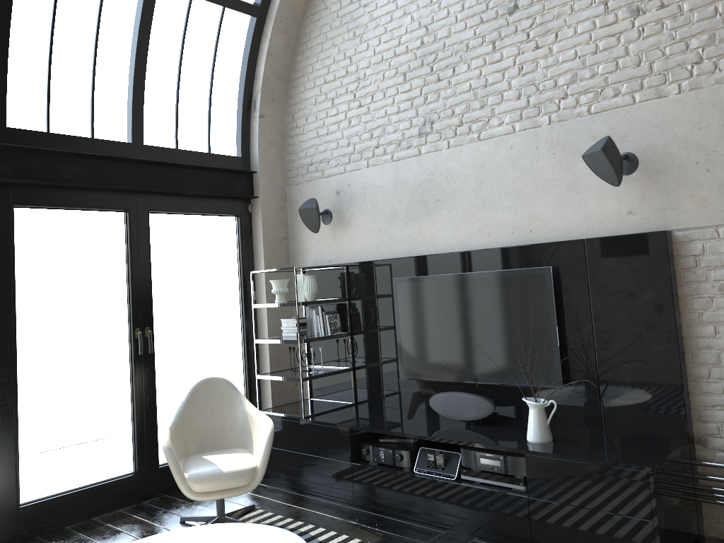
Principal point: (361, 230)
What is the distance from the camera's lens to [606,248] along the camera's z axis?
3.81 m

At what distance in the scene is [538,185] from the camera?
422 centimetres

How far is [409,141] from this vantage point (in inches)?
196

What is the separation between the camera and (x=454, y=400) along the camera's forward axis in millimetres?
4240

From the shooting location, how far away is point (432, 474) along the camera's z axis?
3.97m

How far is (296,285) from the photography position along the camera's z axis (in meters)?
4.85

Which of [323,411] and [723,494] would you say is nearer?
[723,494]

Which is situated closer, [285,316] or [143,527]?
[143,527]

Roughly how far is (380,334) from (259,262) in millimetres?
1409

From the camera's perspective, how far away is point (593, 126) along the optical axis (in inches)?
156

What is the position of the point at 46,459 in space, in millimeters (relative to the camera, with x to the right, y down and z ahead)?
(-3192, 2309, 6327)

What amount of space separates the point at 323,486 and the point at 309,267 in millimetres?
1631

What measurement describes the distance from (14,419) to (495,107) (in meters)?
3.91

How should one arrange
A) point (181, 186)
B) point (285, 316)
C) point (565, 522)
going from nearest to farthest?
point (565, 522) < point (181, 186) < point (285, 316)

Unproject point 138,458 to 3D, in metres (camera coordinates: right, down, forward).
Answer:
(-1.70, 1.73, 4.76)

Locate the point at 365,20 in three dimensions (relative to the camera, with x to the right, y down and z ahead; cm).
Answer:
(3, -179, 532)

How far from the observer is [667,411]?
356 centimetres

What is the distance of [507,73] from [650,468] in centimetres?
266

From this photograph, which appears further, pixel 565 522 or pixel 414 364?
pixel 414 364

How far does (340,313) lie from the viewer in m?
5.33

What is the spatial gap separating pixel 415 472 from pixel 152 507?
204 cm

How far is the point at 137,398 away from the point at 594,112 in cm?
389

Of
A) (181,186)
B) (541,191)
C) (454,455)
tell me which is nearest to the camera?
(454,455)
